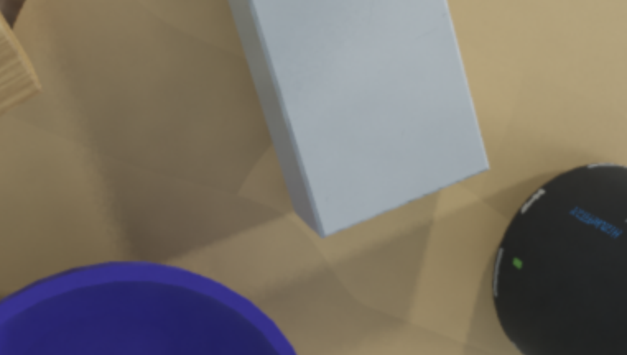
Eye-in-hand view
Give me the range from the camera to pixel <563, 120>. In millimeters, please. 254mm
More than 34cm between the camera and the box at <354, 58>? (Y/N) N
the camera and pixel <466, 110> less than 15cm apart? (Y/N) N
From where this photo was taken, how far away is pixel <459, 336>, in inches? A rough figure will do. 10in
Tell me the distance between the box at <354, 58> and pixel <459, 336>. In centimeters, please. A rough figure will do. 8cm
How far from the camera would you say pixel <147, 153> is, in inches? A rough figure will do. 9in
